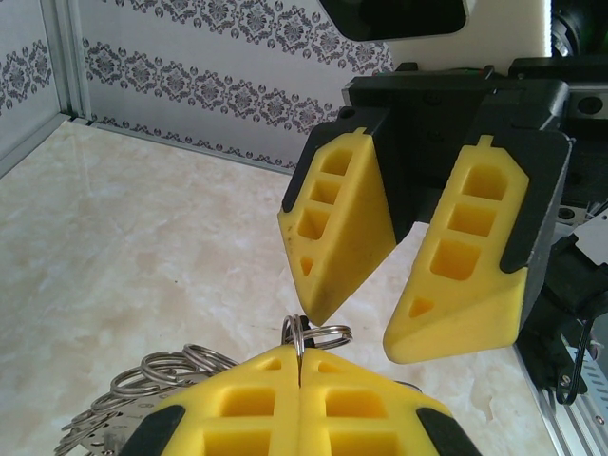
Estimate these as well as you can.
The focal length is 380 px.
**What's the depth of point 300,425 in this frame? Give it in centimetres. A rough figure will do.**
6 cm

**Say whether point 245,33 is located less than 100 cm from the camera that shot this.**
yep

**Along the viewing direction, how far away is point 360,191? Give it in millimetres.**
126 mm

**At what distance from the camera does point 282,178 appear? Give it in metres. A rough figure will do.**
0.65 m

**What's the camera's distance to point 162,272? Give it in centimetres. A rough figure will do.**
44 cm

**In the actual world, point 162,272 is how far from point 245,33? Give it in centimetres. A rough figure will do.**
40 cm

